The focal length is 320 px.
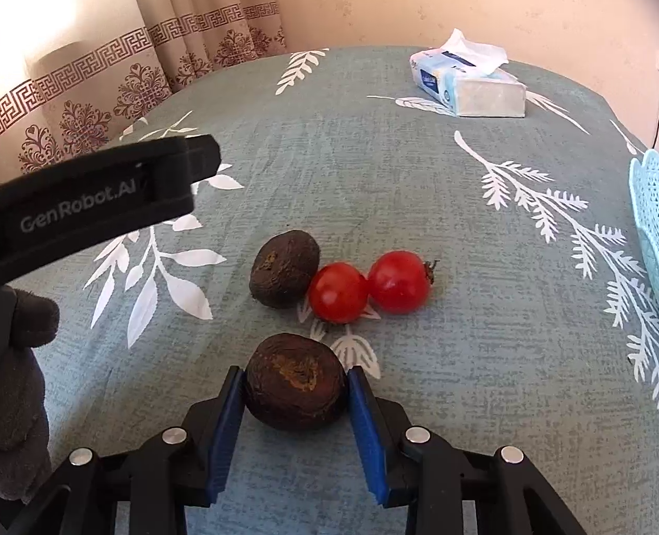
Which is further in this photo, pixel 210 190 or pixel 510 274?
pixel 210 190

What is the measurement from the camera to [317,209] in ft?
0.684

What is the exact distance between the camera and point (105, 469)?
56 millimetres

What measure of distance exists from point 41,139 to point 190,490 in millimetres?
493

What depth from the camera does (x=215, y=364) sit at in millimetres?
140

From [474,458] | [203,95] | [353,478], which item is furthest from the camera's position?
[203,95]

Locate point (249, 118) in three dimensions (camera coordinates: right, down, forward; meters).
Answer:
(-0.087, -0.173, 0.333)

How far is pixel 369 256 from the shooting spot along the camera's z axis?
0.175 metres

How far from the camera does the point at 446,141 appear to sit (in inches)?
9.77

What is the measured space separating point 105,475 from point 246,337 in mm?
98

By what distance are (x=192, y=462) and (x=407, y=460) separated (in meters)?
0.055

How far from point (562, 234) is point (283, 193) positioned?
0.640 ft

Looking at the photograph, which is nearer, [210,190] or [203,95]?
[210,190]

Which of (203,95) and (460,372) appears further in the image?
(203,95)

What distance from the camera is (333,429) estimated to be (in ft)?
0.374

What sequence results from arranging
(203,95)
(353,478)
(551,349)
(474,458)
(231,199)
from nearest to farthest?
1. (474,458)
2. (353,478)
3. (551,349)
4. (231,199)
5. (203,95)

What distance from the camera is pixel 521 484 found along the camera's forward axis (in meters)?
0.053

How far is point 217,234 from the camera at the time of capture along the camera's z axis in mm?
205

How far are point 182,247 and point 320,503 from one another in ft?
0.581

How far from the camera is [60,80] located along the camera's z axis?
1.093 feet

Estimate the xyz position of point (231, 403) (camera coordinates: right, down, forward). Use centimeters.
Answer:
(-3.1, 4.3, 9.2)

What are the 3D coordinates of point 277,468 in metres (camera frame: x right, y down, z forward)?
(-0.018, 0.076, 0.103)
